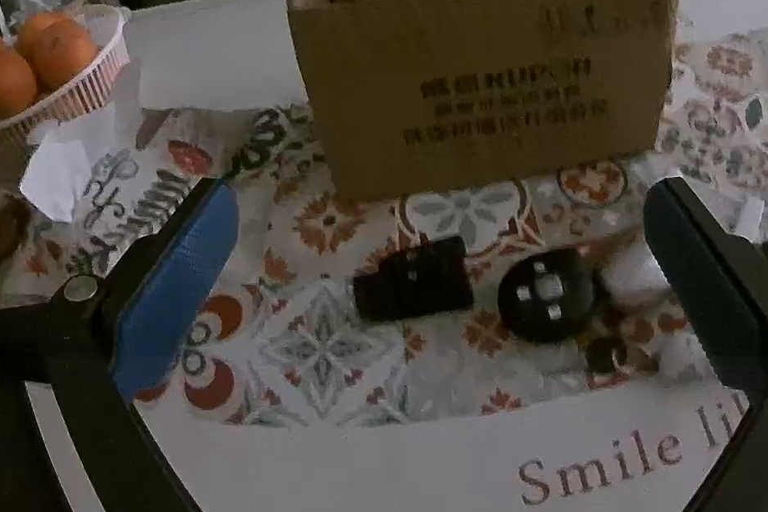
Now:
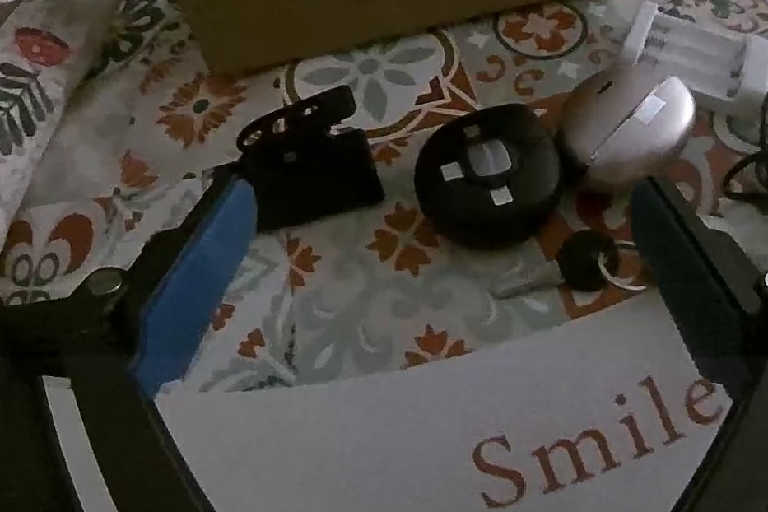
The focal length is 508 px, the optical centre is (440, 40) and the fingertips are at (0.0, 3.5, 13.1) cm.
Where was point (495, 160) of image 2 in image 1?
[552, 288]
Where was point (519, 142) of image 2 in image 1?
[570, 278]
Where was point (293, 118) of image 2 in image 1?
[420, 254]
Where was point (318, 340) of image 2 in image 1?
[423, 395]
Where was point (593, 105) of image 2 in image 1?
[621, 253]
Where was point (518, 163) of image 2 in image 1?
[567, 291]
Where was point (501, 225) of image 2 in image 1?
[552, 329]
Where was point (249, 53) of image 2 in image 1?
[373, 188]
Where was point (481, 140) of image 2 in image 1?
[544, 274]
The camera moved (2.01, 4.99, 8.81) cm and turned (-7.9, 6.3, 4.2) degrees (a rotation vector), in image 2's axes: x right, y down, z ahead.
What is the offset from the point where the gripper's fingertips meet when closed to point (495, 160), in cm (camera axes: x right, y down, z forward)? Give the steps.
Same point in image 1: (552, 288)
Lens distortion: too large to triangulate
Depth by eye ≈ 17.0 cm
Right of the camera = (x - centre x) · depth / focal length = (495 - 440) · 17.0 / 508 = 1.8 cm
Down from the camera = (y - centre y) · depth / focal length = (160 - 40) · 17.0 / 508 = 4.0 cm
Offset = (right, down, depth) - fingertips = (1.8, 4.0, 17.0) - (0.0, 3.5, 13.1) = (1.8, 0.5, 3.9) cm
Between the fingers? no
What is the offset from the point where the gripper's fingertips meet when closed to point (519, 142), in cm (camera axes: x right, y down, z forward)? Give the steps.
Same point in image 1: (570, 278)
Lens distortion: too large to triangulate
Depth by eye ≈ 17.6 cm
Right of the camera = (x - centre x) · depth / focal length = (519 - 440) · 17.6 / 508 = 2.7 cm
Down from the camera = (y - centre y) · depth / focal length = (142 - 40) · 17.6 / 508 = 3.5 cm
Offset = (right, down, depth) - fingertips = (2.7, 3.5, 17.6) - (0.0, 3.5, 13.1) = (2.7, 0.0, 4.5) cm
Between the fingers? no
